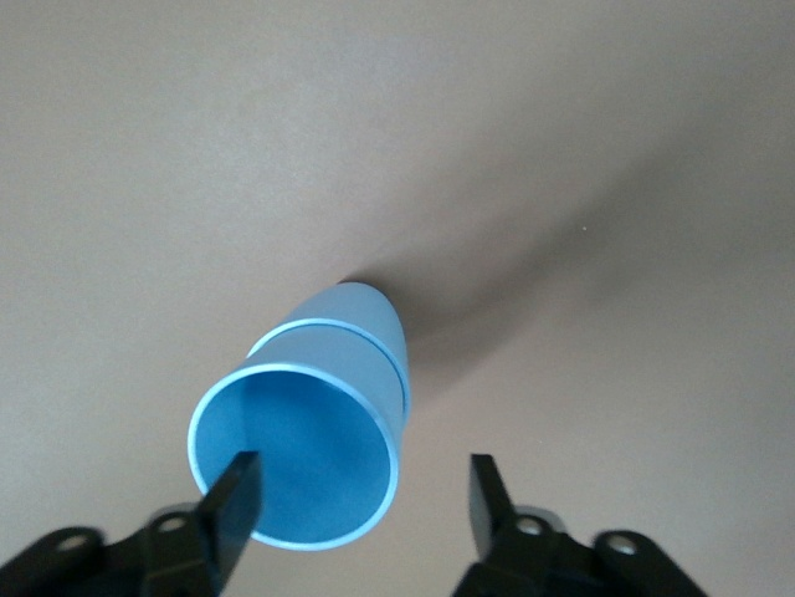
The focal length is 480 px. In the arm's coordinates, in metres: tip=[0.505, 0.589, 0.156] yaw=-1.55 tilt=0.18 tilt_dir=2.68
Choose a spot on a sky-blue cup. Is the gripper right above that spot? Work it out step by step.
Sky-blue cup: pixel (316, 398)
Going straight down, the gripper lands at: (402, 322)
Offset right in the picture ≈ -0.042 m
Offset up in the picture ≈ -0.020 m
Picture right, in the arm's axes = (cos(yaw), sin(yaw)) = (cos(-1.55), sin(-1.55)) = (0.021, -1.000)
Picture up, in the arm's axes = (-sin(yaw), cos(yaw)) = (1.000, 0.021)
Move = offset right × picture right + offset up × picture up = -0.042 × (0.021, -1.000) + (-0.020) × (1.000, 0.021) = (-0.021, 0.042) m
New position = tip + move = (0.505, 0.589) + (-0.021, 0.042) = (0.484, 0.631) m
Length of the move = √((-0.021)² + 0.042²) = 0.047 m
Lined up (within 0.02 m)? 0.047 ≥ 0.02, so no
